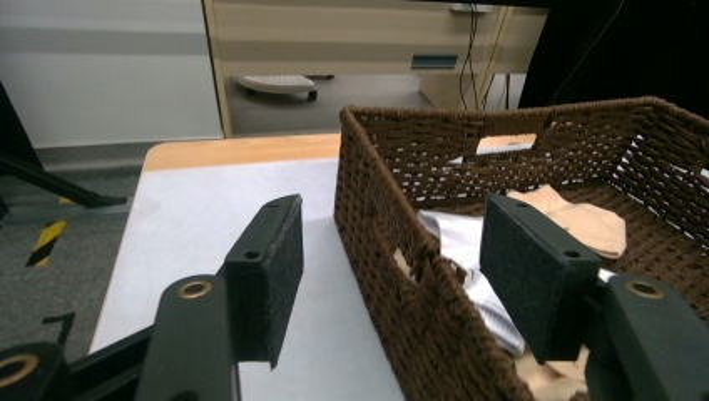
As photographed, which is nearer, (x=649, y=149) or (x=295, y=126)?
(x=649, y=149)

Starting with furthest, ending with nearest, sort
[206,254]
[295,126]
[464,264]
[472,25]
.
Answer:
[295,126] → [472,25] → [206,254] → [464,264]

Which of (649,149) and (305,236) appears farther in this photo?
(649,149)

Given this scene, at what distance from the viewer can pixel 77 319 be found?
0.902 metres

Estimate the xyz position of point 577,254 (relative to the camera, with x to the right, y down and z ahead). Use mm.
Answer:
(45, 11, 72)

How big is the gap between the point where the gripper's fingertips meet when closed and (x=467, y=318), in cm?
8.2

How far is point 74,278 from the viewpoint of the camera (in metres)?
0.996

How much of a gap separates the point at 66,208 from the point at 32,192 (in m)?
0.154

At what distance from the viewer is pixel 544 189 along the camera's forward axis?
43.2 cm

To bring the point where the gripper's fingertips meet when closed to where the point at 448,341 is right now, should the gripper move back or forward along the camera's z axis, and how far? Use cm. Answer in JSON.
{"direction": "forward", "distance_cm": 7.1}

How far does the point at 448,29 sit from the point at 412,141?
1.392m

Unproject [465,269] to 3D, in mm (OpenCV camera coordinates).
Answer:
(84, 52, 275)

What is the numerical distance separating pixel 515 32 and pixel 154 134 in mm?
1602

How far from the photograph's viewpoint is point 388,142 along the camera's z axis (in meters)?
0.346

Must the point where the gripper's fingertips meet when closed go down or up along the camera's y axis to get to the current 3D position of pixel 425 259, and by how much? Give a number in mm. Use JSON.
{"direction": "down", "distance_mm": 24}

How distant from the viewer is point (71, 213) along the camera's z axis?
118.6 cm

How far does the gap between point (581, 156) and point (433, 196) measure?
0.191m

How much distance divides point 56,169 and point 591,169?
5.563ft

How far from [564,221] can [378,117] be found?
0.758 feet

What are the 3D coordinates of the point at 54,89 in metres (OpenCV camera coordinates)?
(-1.038, -0.384, 1.242)

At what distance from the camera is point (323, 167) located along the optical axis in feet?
1.513

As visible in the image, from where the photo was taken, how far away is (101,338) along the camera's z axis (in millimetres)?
263

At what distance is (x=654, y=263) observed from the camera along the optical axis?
14.41 inches

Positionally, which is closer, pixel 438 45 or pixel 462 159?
pixel 462 159

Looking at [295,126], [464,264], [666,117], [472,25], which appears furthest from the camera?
[295,126]

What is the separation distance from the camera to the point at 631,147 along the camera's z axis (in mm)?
444

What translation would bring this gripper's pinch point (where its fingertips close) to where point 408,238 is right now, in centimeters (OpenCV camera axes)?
(2.2, 1.4, 9.9)
